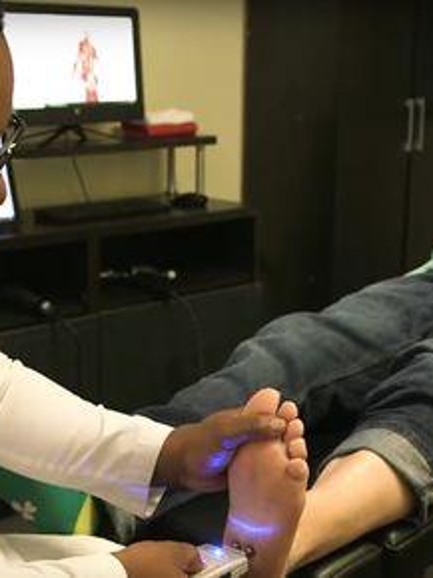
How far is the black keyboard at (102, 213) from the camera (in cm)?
265.0
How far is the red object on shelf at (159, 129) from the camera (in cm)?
281.6
